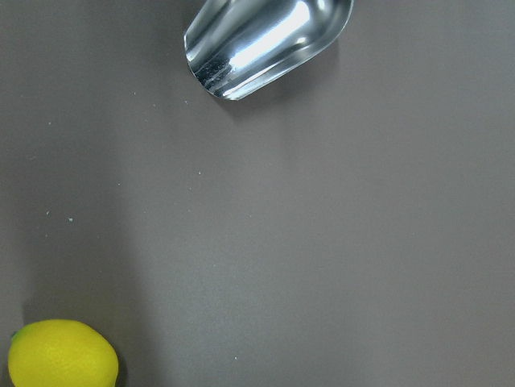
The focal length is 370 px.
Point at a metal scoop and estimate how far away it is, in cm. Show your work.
Pixel: (261, 44)
Opposite edges: (184, 50), (322, 50)
Size in pixels = 322 - 184 = 138 px
Real size ≈ 11.3 cm
Distance from the camera = focal length · real size / size in pixels = 370 · 11.3 / 138 = 30.3 cm
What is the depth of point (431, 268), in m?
0.374
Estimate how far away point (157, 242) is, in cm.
33.4
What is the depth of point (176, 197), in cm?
33.2
